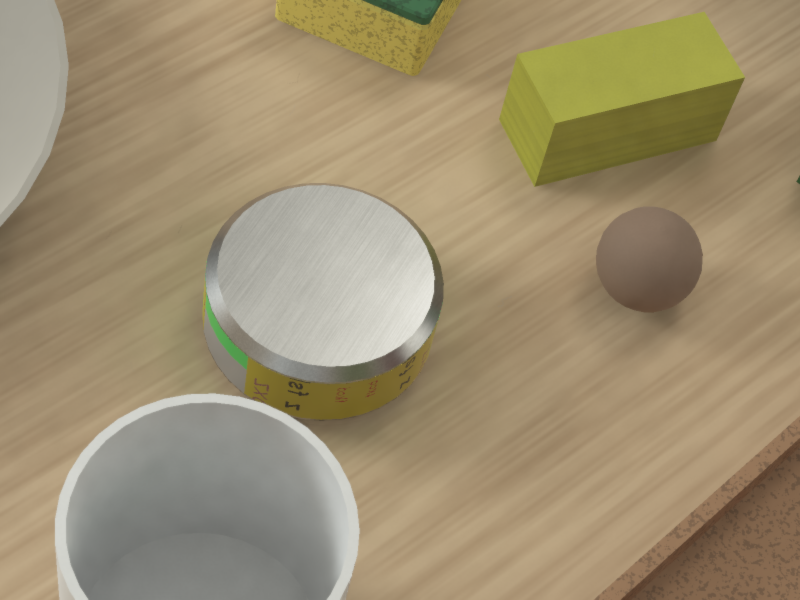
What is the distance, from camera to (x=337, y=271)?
0.618 metres

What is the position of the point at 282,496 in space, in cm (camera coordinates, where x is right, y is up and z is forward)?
(-3.7, -6.2, 55.1)

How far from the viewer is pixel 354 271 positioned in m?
0.619

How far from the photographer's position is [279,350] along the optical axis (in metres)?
0.597

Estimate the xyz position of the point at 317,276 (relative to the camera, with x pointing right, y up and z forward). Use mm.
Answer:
(-29, 8, 616)

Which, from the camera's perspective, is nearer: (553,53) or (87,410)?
(87,410)

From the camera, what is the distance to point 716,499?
60.4 centimetres

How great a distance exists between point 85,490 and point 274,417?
0.059m

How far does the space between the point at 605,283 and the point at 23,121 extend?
22.6 centimetres

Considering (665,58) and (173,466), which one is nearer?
(173,466)

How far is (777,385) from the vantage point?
25.92 inches

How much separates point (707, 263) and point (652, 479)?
0.332ft

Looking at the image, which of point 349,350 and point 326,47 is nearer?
point 349,350

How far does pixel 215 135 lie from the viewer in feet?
2.257

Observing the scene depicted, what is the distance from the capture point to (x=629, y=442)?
2.088 feet

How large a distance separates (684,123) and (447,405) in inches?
6.25

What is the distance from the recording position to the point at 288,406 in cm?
61.4
